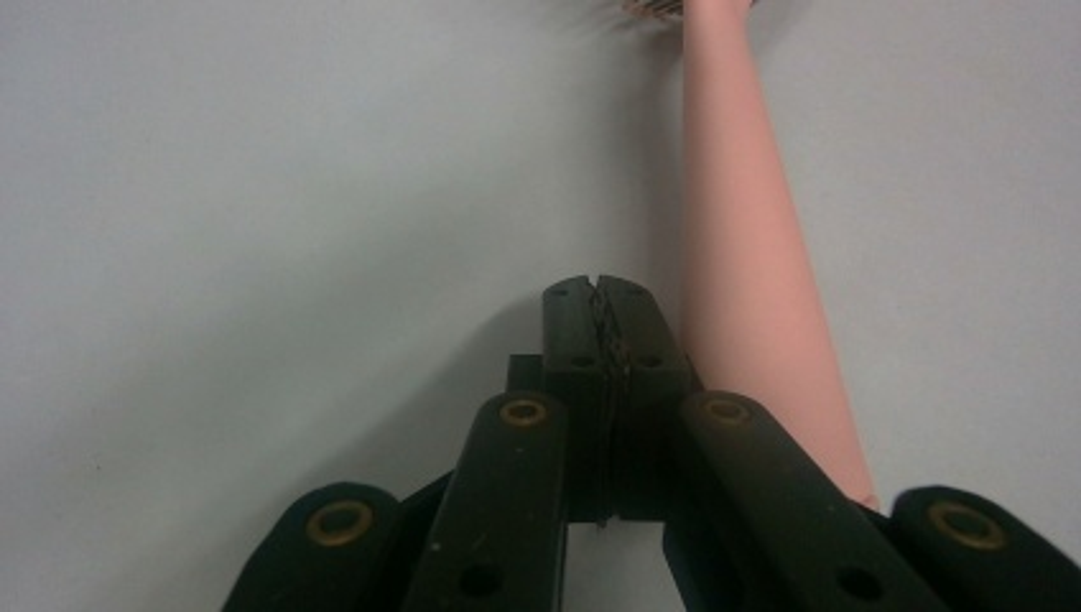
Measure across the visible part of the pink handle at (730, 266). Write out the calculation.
Actual size: about 1.9 cm
Opposite edges: (688, 277), (804, 247)
Size in the image = sqrt((804 - 688)^2 + (277 - 247)^2) = 120 px
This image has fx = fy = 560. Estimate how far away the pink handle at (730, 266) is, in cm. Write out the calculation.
Distance = focal length * actual size / size in the image = 560 * 1.9 / 120 = 8.9 cm
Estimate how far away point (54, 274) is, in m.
0.114
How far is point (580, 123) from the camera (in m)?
0.127
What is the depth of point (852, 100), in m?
0.131
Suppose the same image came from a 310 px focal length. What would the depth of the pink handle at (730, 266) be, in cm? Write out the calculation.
Distance = focal length * actual size / size in the image = 310 * 1.9 / 120 = 4.9 cm
